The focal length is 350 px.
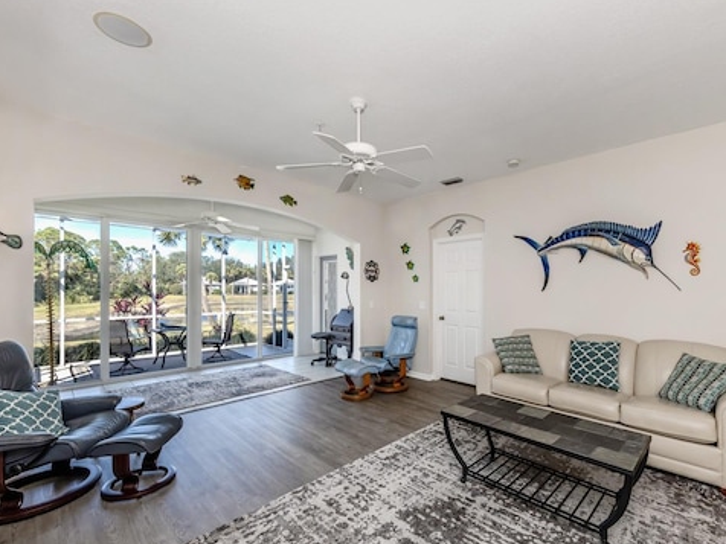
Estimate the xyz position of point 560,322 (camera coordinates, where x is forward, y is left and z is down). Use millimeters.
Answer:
(4117, -2434, 631)

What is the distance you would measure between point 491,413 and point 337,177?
3557 millimetres

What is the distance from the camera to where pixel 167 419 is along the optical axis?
2786 mm

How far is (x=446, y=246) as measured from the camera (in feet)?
18.3

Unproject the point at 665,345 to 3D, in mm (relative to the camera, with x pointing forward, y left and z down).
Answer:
(3201, -2966, 723)

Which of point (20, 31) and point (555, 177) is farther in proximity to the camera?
point (555, 177)

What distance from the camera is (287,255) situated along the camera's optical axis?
302 inches

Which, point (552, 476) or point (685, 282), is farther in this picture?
point (685, 282)

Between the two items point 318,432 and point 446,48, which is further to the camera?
point 318,432

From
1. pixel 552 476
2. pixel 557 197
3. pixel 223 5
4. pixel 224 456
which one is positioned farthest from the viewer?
pixel 557 197

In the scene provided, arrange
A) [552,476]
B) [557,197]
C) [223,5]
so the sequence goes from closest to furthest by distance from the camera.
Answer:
[223,5], [552,476], [557,197]

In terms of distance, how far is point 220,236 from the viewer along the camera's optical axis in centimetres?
681

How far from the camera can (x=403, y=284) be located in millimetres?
6080

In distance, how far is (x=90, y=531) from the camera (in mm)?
2177

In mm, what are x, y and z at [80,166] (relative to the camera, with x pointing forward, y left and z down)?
(3583, 2637, -965)

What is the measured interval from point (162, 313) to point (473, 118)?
5.80m

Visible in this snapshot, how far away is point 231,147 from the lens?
13.2 ft

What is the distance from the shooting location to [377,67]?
8.30 feet

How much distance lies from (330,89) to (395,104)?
1.80 feet

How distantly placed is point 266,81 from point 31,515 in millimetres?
3328

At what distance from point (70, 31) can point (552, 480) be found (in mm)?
4405

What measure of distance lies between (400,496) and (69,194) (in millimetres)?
3955

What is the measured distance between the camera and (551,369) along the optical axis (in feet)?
12.4
